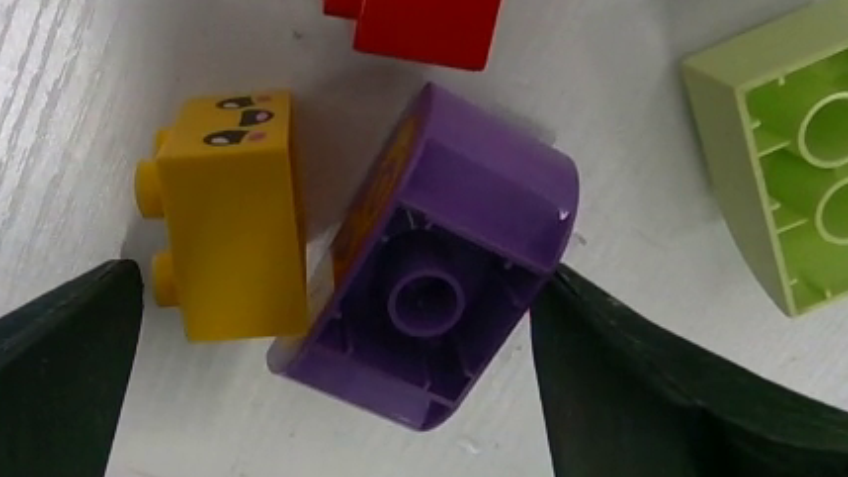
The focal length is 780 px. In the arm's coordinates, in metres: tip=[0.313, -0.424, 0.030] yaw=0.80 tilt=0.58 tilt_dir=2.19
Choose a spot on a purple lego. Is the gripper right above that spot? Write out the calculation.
Purple lego: pixel (435, 268)
Spot straight below the gripper: (329, 278)
Error right in the picture ≈ 0.016 m
Error up in the picture ≈ 0.011 m
Picture right, in the arm's axes = (cos(yaw), sin(yaw)) = (cos(0.80), sin(0.80)) = (0.697, 0.717)
Picture up, in the arm's axes = (-sin(yaw), cos(yaw)) = (-0.717, 0.697)
Move = error right * picture right + error up * picture up = 0.016 * (0.697, 0.717) + 0.011 * (-0.717, 0.697) = (0.003, 0.019) m
New position = tip + move = (0.313, -0.424) + (0.003, 0.019) = (0.316, -0.405) m
Length of the move = sqrt(0.003^2 + 0.019^2) = 0.019 m
Lined up (within 0.02 m)? 0.019 < 0.02, so yes
